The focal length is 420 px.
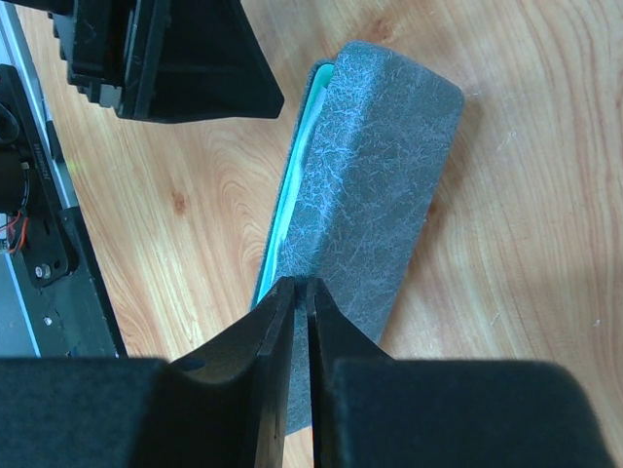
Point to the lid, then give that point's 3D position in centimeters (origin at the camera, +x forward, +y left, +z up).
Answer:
[367,185], at (14.8, -2.0, 1.7)

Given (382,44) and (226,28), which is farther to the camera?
(382,44)

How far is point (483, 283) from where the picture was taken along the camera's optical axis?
0.197 metres

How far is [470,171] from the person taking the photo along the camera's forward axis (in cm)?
19.4

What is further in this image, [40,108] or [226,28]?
[40,108]

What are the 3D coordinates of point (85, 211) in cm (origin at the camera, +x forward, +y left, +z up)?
(35.6, 19.2, 1.9)

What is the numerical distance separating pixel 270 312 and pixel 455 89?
0.115 m

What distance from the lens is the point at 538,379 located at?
32mm

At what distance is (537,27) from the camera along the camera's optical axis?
173mm

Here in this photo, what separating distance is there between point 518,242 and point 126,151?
27.7 centimetres

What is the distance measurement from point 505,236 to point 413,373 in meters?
0.177

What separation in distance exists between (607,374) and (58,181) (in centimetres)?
41.6

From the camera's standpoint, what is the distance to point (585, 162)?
0.560 ft

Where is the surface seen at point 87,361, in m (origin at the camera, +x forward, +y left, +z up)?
(0.034, 0.018, -0.010)

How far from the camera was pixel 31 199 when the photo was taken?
377 millimetres

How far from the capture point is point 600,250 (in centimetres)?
17.2

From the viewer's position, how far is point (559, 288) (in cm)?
18.1

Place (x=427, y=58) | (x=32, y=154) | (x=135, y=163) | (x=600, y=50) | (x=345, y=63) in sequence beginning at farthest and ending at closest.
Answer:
(x=32, y=154)
(x=135, y=163)
(x=427, y=58)
(x=600, y=50)
(x=345, y=63)
